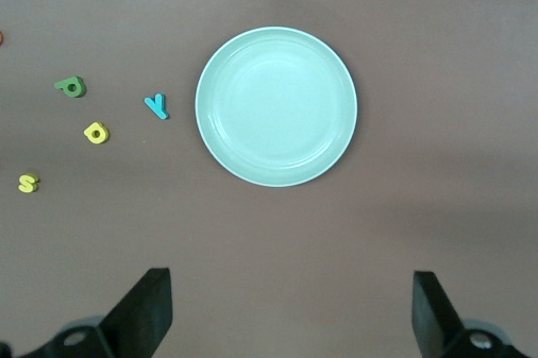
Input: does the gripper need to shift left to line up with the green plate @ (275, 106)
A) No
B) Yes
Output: B
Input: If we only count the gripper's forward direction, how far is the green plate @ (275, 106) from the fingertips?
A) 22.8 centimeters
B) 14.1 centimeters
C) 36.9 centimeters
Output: C
